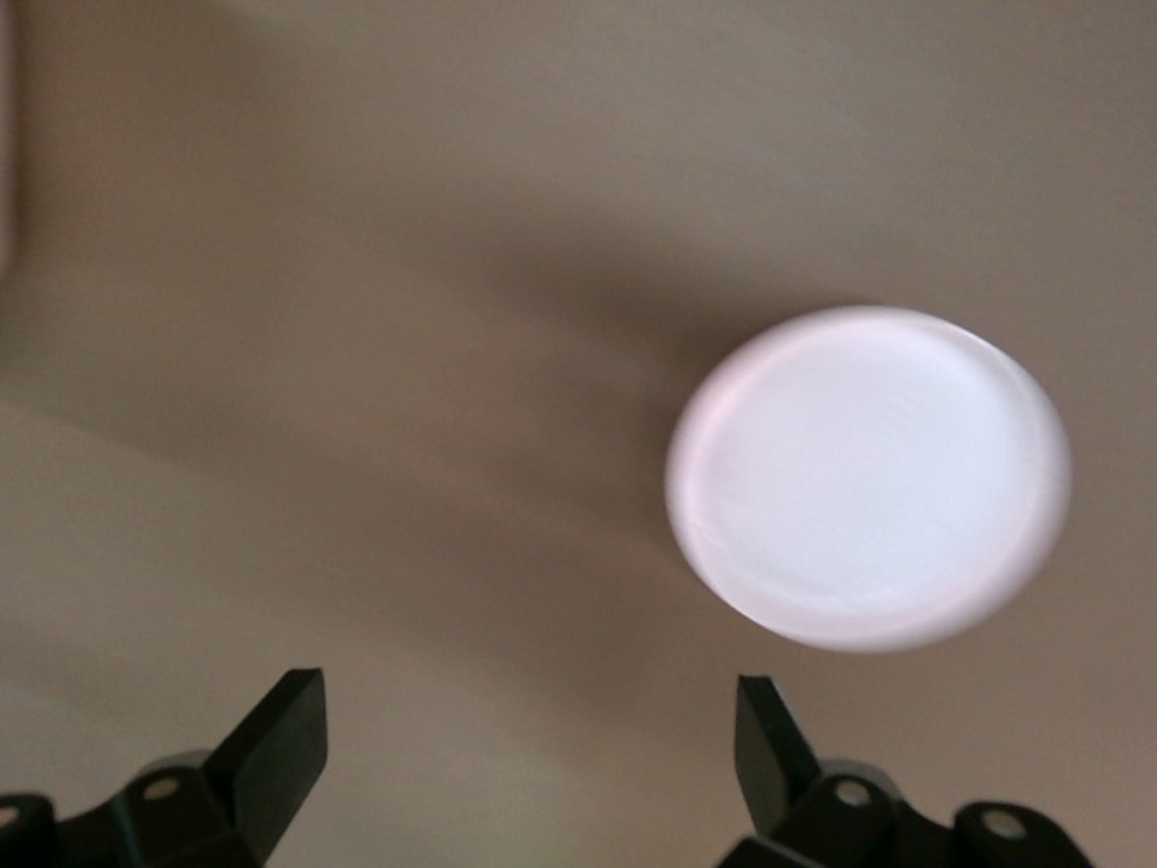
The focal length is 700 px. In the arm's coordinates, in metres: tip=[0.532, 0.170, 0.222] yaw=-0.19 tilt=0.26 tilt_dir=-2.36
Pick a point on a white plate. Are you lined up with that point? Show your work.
White plate: at (870, 462)
Going straight down, the gripper lands at: (621, 409)
Offset right in the image ≈ 0.132 m
Offset up in the image ≈ -0.025 m
Image right, in the arm's axes = (cos(yaw), sin(yaw)) = (cos(-0.19), sin(-0.19)) = (0.982, -0.189)
Image up, in the arm's axes = (-sin(yaw), cos(yaw)) = (0.189, 0.982)
Move = offset right × image right + offset up × image up = 0.132 × (0.982, -0.189) + (-0.025) × (0.189, 0.982) = (0.125, -0.049) m
Target = tip + move = (0.532, 0.170) + (0.125, -0.049) = (0.657, 0.121) m
Distance to move = √(0.125² + (-0.049)²) = 0.134 m
Lined up (within 0.02 m)? 0.134 ≥ 0.02, so no
